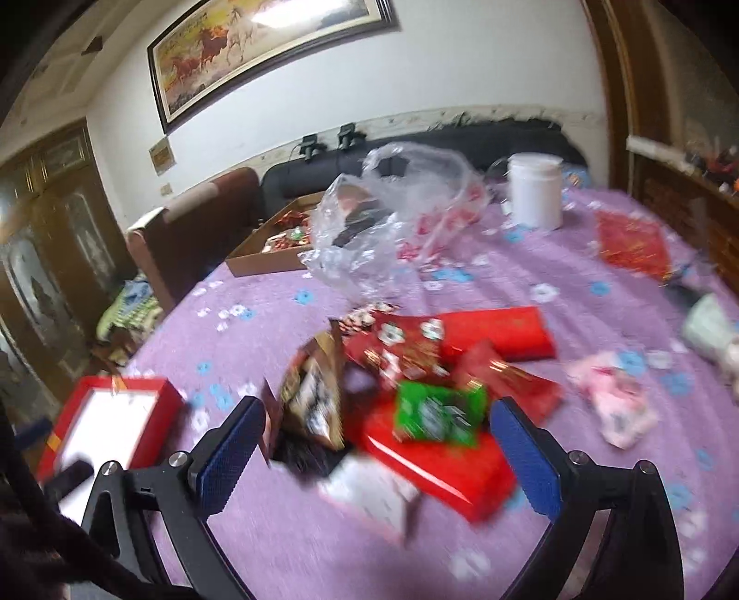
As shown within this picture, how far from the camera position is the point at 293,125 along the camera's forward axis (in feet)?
4.693

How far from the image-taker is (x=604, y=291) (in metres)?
0.228

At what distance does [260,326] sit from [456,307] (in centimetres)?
22.3

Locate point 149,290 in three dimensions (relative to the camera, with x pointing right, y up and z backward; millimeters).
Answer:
(-1643, 199, -1561)

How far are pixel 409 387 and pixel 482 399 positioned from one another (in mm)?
47

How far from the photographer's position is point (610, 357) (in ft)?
0.527

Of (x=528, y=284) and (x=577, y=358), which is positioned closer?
(x=577, y=358)

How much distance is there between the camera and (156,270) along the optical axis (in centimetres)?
102.3

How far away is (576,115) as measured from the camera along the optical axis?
1025 millimetres

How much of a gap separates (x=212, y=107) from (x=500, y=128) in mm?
1900

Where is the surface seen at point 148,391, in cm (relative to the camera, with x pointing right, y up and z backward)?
(-25.1, -8.1, -22.9)

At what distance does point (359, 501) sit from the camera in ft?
0.440

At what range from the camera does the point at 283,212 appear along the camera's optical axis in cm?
60.3

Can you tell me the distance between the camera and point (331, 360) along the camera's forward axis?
0.583 ft

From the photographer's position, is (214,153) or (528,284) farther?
(214,153)

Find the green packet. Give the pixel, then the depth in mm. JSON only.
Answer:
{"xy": [437, 413], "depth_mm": 156}

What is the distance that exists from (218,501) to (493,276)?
0.301m

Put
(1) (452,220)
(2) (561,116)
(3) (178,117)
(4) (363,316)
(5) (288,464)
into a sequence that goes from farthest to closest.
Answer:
(3) (178,117) > (2) (561,116) > (1) (452,220) > (4) (363,316) > (5) (288,464)
